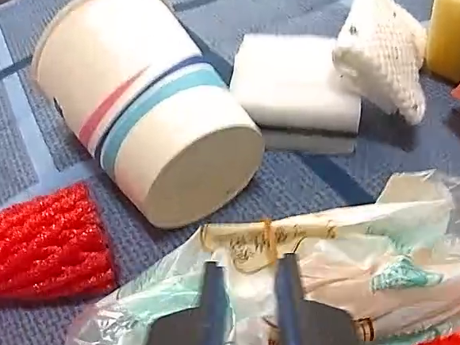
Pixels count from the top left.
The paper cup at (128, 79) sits 168 millimetres from the camera.
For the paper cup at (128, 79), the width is 54 millimetres.
